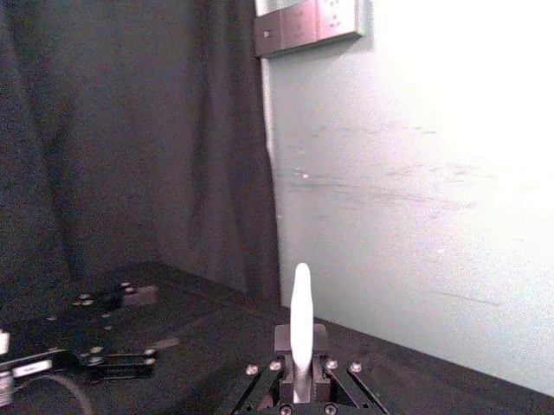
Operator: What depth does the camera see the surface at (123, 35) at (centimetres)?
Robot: 71
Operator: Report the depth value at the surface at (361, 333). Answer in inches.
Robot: 19
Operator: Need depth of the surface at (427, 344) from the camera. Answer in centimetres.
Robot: 75
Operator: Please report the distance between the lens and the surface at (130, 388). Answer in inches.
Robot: 16
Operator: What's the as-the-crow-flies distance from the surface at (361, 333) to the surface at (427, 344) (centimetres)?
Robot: 37
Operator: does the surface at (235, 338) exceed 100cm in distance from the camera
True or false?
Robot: False.
